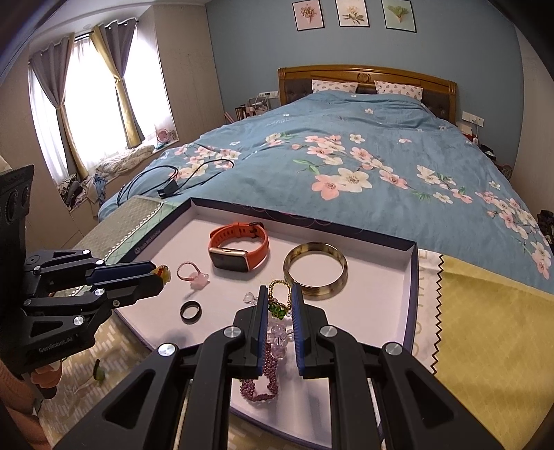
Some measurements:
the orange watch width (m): 0.06
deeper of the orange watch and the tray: orange watch
